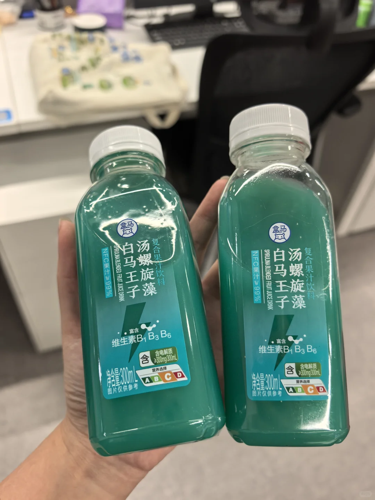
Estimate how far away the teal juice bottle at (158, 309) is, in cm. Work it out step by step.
Edge pixels: (112, 127), (162, 446)
Physical size ~ 16.1 cm
Size in the image = sqrt((162 - 112)**2 + (446 - 127)**2) = 323 px
Focal length ~ 390 px
Depth = focal length * physical size / size in the image = 390 * 16.1 / 323 = 19.4 cm
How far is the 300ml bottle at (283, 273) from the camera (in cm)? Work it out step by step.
Edge pixels: (272, 103), (287, 446)
Physical size ~ 17.2 cm
Size in the image = sqrt((287 - 272)**2 + (446 - 103)**2) = 343 px
Depth = focal length * physical size / size in the image = 390 * 17.2 / 343 = 19.6 cm
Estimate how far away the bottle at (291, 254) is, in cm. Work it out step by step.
Edge pixels: (272, 103), (289, 446)
Physical size ~ 17.2 cm
Size in the image = sqrt((289 - 272)**2 + (446 - 103)**2) = 343 px
Depth = focal length * physical size / size in the image = 390 * 17.2 / 343 = 19.6 cm
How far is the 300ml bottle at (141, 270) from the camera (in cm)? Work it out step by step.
Edge pixels: (106, 129), (158, 448)
Physical size ~ 16.1 cm
Size in the image = sqrt((158 - 106)**2 + (448 - 129)**2) = 323 px
Depth = focal length * physical size / size in the image = 390 * 16.1 / 323 = 19.4 cm
